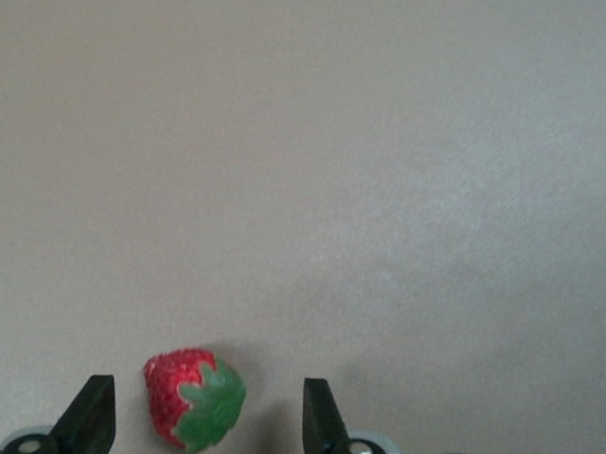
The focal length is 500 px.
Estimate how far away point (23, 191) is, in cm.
20.2
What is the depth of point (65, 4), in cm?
22.9
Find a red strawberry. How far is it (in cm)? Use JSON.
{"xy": [197, 391], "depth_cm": 15.1}
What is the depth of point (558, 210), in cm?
19.9
